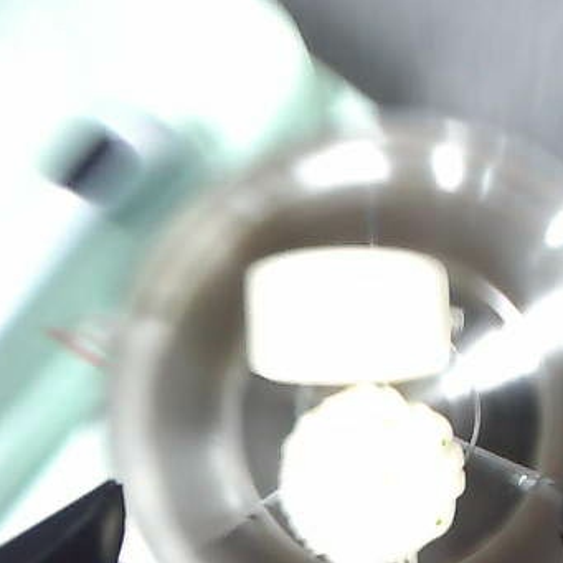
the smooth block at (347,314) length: 6 cm.
